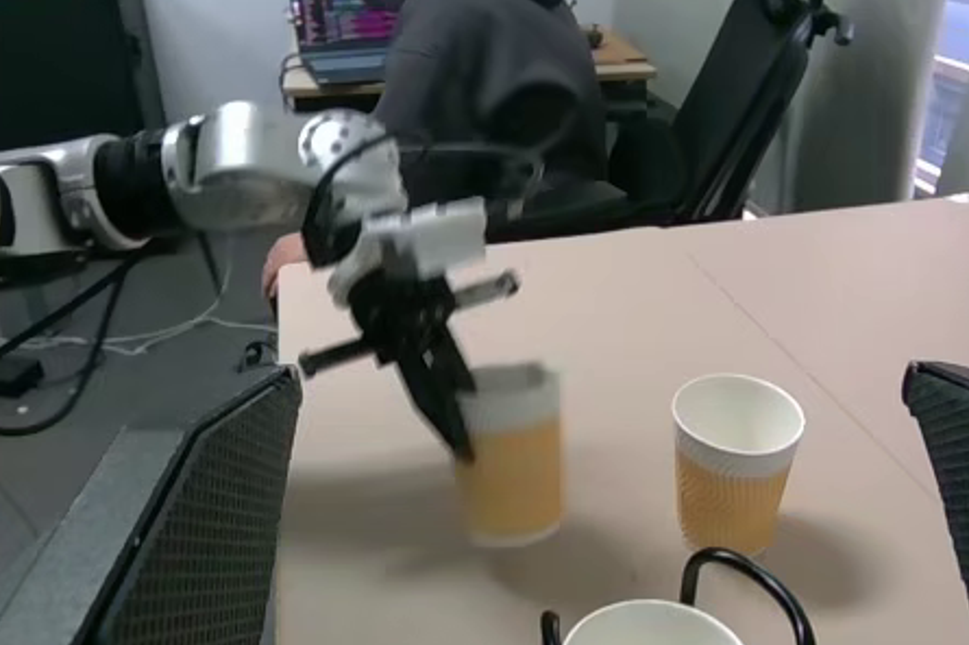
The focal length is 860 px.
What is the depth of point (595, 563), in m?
0.462
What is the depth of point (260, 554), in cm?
8.6
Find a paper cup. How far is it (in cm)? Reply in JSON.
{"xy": [739, 423], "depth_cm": 49.2}
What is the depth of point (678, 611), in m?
0.322
